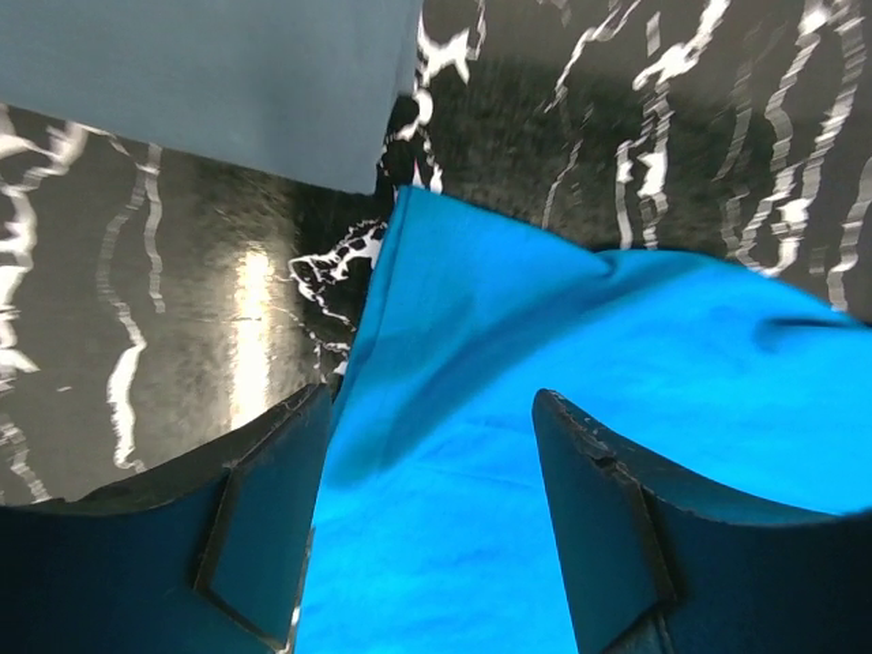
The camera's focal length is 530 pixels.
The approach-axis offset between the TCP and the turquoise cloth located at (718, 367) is 0.052 m.
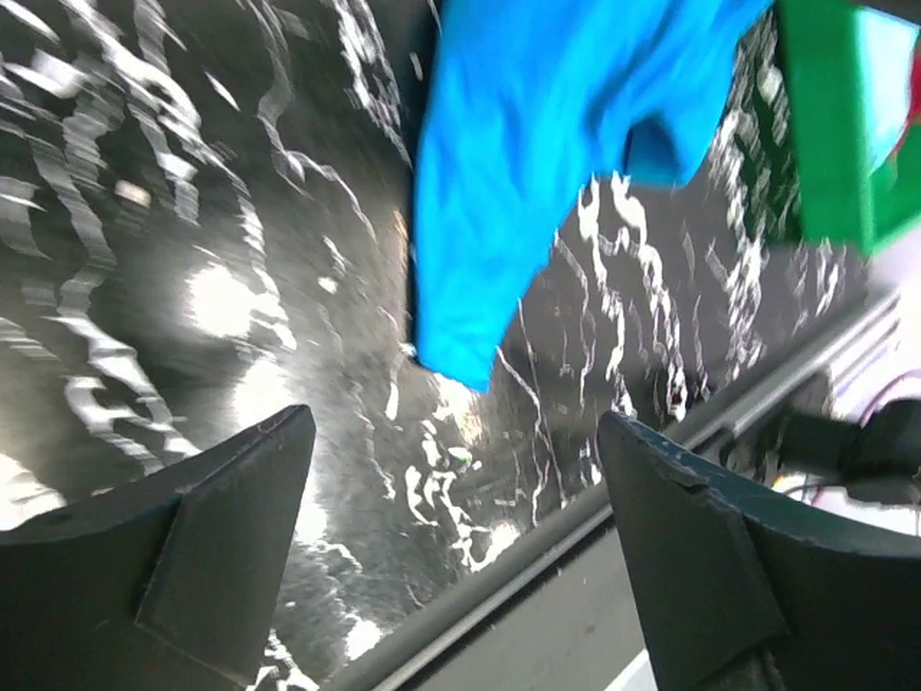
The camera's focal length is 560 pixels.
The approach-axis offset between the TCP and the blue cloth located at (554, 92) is 0.188 m.
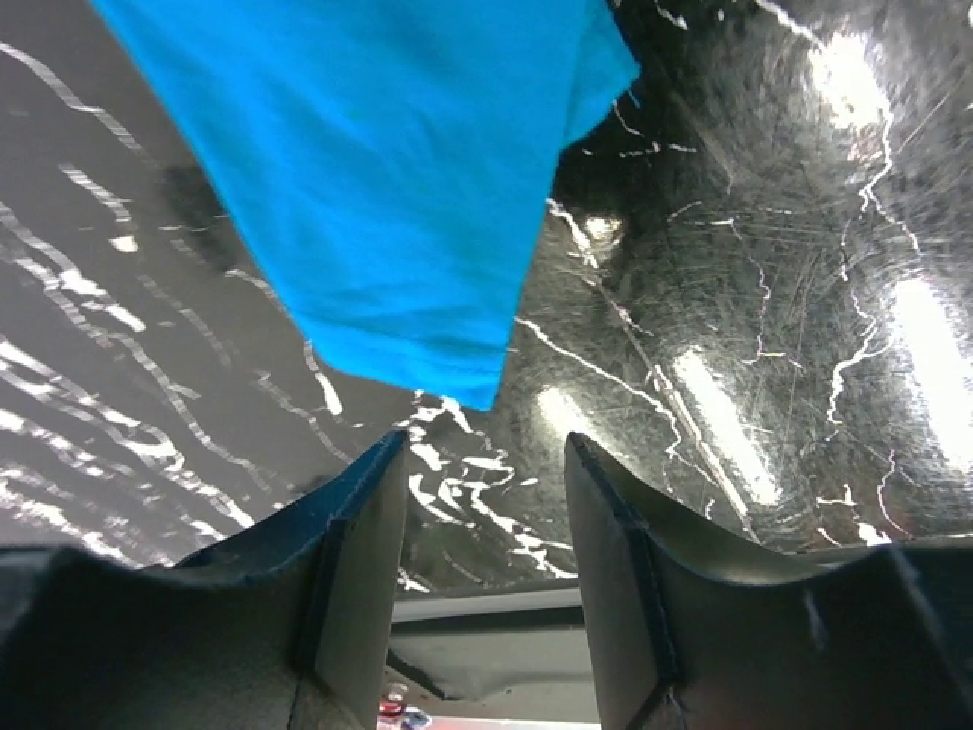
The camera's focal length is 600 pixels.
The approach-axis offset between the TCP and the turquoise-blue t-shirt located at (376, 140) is 0.028 m.
